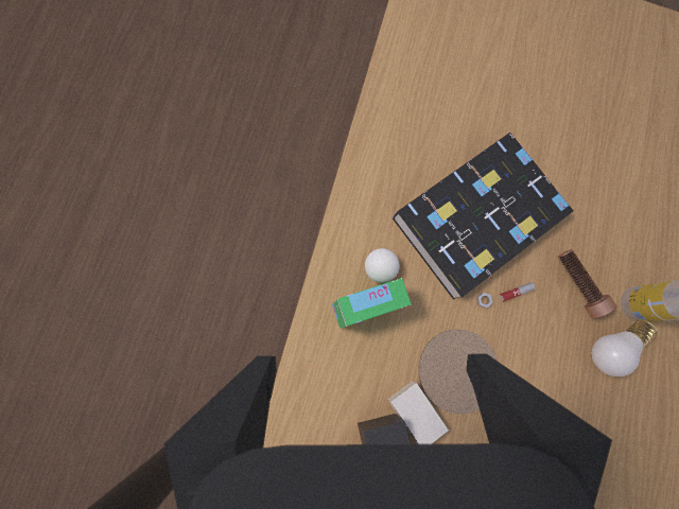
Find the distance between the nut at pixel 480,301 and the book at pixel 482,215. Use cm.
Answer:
Looks like 10.2 cm.
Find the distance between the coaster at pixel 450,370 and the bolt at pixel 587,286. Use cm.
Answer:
Looks like 19.4 cm.
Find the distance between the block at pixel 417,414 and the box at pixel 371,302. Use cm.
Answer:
Looks like 14.1 cm.
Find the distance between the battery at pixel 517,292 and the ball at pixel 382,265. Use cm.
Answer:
Looks like 17.4 cm.
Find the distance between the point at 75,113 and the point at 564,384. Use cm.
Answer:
Looks like 159.8 cm.
